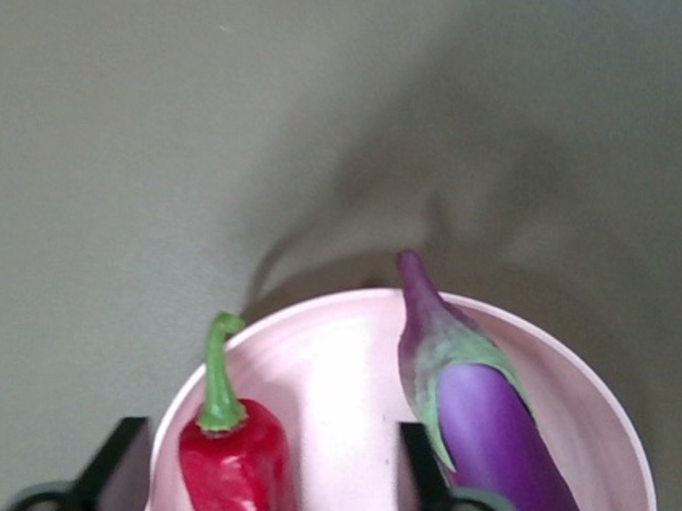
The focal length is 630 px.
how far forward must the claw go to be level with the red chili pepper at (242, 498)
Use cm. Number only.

6.1

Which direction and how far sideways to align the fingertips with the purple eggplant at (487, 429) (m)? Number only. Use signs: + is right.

0.067

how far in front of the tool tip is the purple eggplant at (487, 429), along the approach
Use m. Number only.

0.038

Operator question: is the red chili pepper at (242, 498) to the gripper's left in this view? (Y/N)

Y

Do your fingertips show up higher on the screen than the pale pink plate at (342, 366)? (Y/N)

N

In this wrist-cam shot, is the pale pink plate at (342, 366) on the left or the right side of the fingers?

right

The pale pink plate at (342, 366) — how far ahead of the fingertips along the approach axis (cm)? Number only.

9.0

